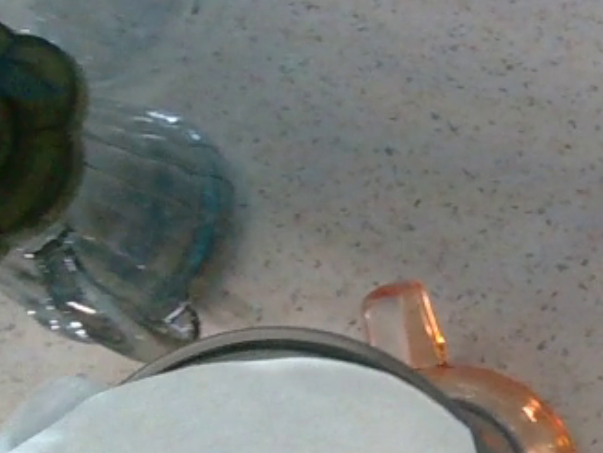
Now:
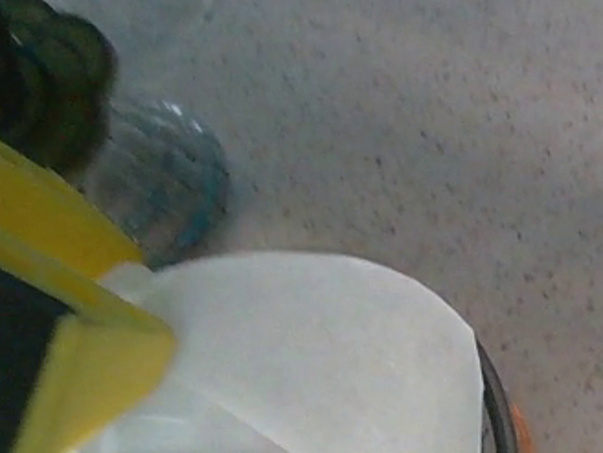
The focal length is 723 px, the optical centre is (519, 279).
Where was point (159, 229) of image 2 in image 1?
[164, 250]
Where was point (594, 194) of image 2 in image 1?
out of view
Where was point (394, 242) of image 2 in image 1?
[413, 239]
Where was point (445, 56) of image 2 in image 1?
[451, 24]
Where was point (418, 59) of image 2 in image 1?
[422, 32]
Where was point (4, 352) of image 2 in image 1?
moved
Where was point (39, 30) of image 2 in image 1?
[0, 57]
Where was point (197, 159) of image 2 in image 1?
[195, 172]
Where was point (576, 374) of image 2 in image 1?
out of view
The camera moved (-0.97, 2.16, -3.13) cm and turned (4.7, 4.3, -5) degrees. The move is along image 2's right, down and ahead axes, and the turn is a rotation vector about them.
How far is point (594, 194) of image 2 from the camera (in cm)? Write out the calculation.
In image 1: out of view, so can't triangulate
Depth by eye ≈ 34.9 cm
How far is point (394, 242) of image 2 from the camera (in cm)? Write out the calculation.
In image 1: (413, 239)
Lens distortion: small
Corrected for the turn = (413, 239) rotated by (-4.7, -4.3, 5) degrees = (358, 287)
Parallax in y = 287 − 242 = 45 px
Pixels from centre = 287 − 279 = 8 px
Depth = (focal length × move down − pixels from centre × move ahead) ÷ parallax = (723 × 2.16 − 8 × (-3.13)) ÷ 45 = (1561.68 − (-25.04)) ÷ 45 = 1586.72 ÷ 45 = 35.3 cm
